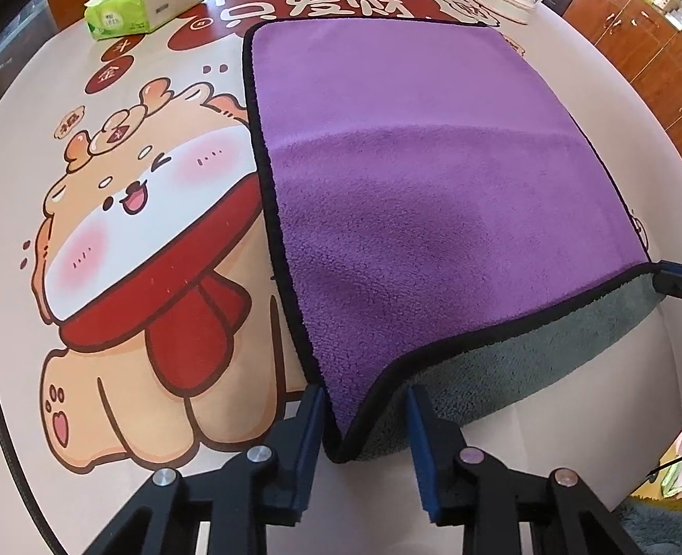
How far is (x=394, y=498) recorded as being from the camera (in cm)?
11.8

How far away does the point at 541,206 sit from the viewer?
177mm

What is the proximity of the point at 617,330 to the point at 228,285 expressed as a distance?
0.773 ft

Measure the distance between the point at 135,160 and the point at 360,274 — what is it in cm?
16.3

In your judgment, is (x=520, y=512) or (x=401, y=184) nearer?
(x=520, y=512)

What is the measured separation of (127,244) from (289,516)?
0.516 feet

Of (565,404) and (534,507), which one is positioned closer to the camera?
(534,507)

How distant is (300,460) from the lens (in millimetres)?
71

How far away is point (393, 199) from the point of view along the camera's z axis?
163 millimetres

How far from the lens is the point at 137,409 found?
4.75 inches

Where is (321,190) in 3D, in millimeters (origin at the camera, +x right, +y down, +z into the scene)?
(-10, -45, 161)

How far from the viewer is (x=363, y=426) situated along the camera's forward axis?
104mm

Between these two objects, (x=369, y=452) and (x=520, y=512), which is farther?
(x=369, y=452)

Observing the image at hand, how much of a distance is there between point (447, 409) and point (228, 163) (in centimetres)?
16.8

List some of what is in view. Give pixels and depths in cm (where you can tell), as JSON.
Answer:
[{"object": "purple towel", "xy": [429, 181], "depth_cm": 17.0}, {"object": "tissue pack", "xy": [144, 1]}]

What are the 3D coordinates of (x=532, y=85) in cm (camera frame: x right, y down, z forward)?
(18.3, -19.8, 23.3)

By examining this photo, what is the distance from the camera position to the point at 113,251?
5.73 inches

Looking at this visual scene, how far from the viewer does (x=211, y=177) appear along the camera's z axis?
0.540 feet
